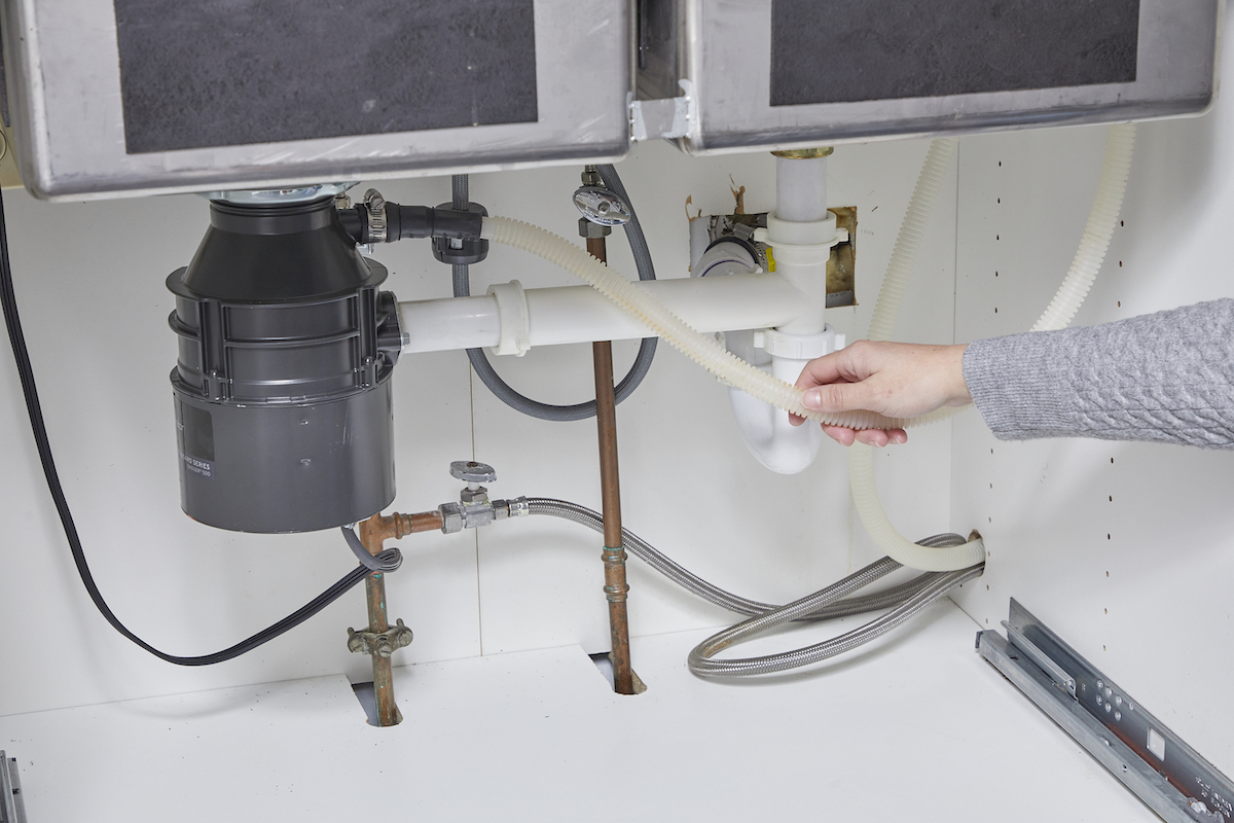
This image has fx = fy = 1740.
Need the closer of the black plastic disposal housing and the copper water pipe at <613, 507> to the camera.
the black plastic disposal housing
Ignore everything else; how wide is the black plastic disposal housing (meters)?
0.17 m
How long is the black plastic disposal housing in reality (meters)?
0.25 m
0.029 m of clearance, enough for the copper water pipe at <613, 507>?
yes
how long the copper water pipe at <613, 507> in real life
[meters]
0.45 m
